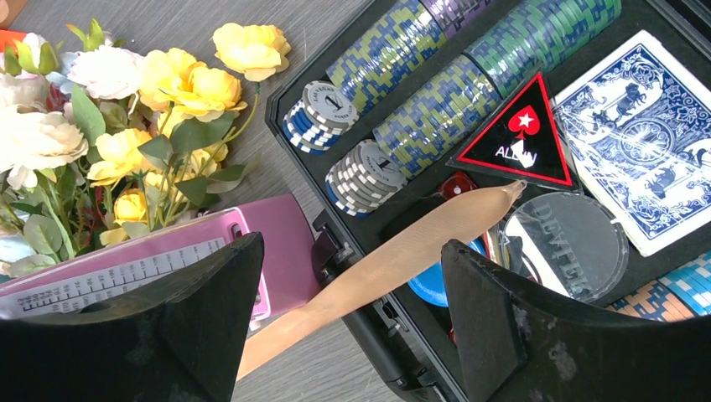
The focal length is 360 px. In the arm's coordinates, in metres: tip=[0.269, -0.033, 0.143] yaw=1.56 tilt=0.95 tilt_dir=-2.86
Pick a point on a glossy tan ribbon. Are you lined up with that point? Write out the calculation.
Glossy tan ribbon: at (465, 217)
Spot straight below the gripper: (395, 232)
Offset right in the picture ≈ 0.041 m
Offset up in the picture ≈ 0.010 m
Picture right, in the arm's axes = (cos(yaw), sin(yaw)) = (cos(1.56), sin(1.56)) = (0.011, 1.000)
Picture up, in the arm's axes = (-sin(yaw), cos(yaw)) = (-1.000, 0.011)
Move = offset right · picture right + offset up · picture up = 0.041 · (0.011, 1.000) + 0.010 · (-1.000, 0.011) = (-0.010, 0.041) m
New position = tip + move = (0.269, -0.033) + (-0.010, 0.041) = (0.259, 0.008) m
Distance to move = √((-0.010)² + 0.041²) = 0.042 m
Lined up (within 0.02 m)? 0.042 ≥ 0.02, so no
